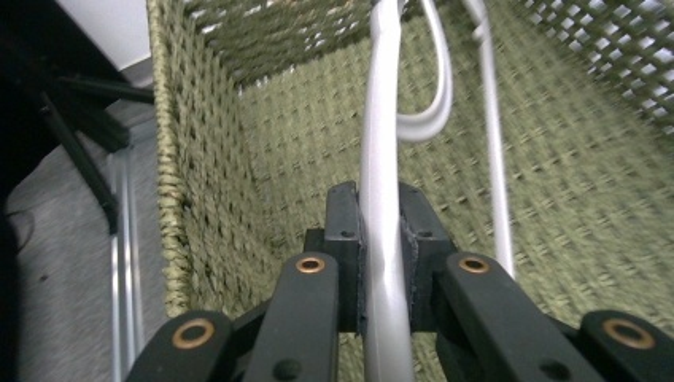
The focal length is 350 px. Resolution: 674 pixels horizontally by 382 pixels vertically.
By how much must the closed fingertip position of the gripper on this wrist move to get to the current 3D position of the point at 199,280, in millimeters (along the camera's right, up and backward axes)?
(-56, -23, -2)

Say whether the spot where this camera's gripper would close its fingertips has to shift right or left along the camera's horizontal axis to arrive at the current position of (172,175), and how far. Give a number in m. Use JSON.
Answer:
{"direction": "left", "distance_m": 0.070}

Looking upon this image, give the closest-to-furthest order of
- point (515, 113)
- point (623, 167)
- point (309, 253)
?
1. point (309, 253)
2. point (623, 167)
3. point (515, 113)

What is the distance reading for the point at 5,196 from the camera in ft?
3.768

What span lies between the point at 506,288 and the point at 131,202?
4.009ft

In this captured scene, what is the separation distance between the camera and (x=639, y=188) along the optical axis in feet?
0.652

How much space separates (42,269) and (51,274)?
0.151ft

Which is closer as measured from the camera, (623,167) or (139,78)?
(623,167)

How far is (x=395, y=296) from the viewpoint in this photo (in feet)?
0.264

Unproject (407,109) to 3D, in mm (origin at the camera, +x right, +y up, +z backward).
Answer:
(52, 61, -259)

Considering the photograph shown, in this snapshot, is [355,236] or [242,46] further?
[242,46]

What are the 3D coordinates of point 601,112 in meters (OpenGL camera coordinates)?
(0.174, 0.052, -0.225)

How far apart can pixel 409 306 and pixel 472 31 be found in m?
0.269

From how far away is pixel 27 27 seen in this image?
33.84 inches

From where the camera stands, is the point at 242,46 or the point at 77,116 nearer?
the point at 242,46

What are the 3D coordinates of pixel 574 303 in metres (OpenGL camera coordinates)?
(0.124, -0.059, -0.179)

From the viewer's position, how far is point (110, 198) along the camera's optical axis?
1037 mm

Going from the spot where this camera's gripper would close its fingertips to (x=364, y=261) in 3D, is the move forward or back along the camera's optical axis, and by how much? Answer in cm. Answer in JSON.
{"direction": "back", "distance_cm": 2.9}

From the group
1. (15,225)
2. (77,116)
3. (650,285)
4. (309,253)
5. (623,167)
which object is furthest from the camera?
(15,225)

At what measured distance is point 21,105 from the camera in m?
0.955

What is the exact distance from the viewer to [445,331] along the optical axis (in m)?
0.074

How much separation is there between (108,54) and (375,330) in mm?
1447

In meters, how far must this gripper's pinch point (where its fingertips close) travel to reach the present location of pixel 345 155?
0.142

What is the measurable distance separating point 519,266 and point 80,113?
1205 mm

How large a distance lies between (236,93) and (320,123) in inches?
3.37

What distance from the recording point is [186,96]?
173mm

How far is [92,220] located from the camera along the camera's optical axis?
1.080 metres
